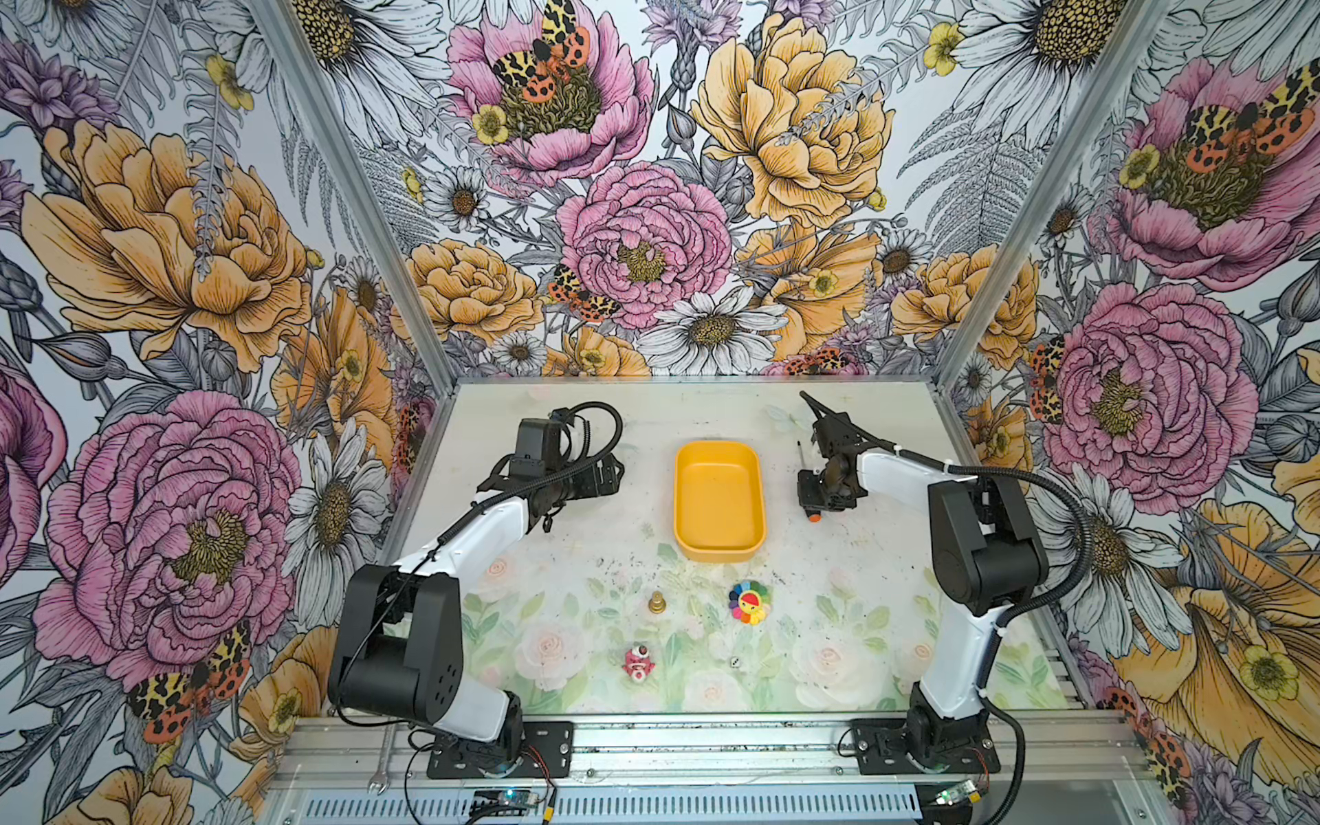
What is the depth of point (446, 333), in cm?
117.6
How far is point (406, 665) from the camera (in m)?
0.444
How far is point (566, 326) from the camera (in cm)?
116.6
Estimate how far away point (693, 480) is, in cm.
105.6
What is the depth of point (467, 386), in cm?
125.2
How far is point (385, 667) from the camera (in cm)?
44.3
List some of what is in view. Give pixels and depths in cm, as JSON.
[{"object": "pink white small toy", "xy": [637, 664], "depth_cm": 78.8}, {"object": "multicolour round toy", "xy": [749, 603], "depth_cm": 88.5}]
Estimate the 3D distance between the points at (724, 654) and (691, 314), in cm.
68.3
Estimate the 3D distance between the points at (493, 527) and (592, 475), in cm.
25.1
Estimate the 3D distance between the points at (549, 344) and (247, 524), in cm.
66.3
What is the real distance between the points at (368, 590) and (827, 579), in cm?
72.9
